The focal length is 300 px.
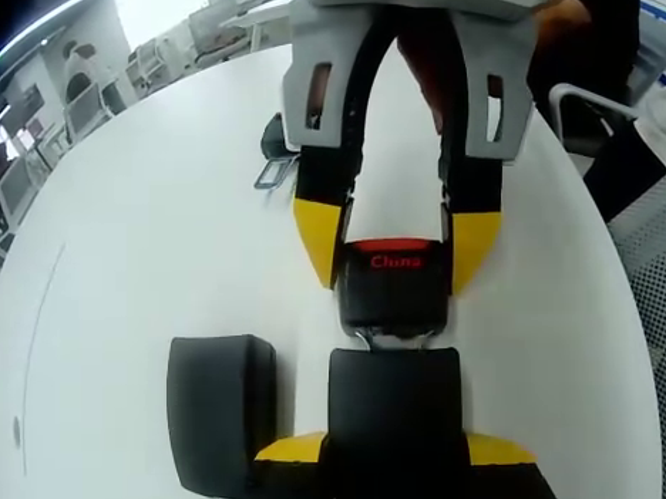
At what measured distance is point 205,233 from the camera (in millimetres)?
200

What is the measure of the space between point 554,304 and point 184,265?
8.95 inches

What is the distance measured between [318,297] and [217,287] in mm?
64

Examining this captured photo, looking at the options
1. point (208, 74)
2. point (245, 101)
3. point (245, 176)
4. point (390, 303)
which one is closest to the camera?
point (390, 303)

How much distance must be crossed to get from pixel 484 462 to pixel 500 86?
5.23 inches

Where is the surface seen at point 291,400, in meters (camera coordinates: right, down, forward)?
(-0.022, 0.069, 0.127)

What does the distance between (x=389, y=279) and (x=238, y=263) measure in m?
0.097

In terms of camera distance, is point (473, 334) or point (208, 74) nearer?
point (473, 334)

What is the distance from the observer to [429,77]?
118 mm

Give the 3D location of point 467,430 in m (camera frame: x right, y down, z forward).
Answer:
(0.056, 0.078, 0.104)

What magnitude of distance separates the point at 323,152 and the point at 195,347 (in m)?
0.099

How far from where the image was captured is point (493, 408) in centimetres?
10.7

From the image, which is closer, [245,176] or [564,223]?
[564,223]

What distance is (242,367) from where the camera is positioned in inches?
4.46

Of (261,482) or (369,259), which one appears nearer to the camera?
(261,482)

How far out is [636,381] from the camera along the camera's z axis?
0.089 metres

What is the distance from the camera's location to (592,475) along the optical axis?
71mm

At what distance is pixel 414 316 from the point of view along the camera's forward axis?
0.392ft

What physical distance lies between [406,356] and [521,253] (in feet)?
0.333

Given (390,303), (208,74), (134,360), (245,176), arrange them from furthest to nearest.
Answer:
1. (208,74)
2. (245,176)
3. (134,360)
4. (390,303)

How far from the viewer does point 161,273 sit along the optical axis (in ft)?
0.620

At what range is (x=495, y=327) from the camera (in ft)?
0.422

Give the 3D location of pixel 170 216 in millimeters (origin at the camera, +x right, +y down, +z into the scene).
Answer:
(-134, -30, 222)
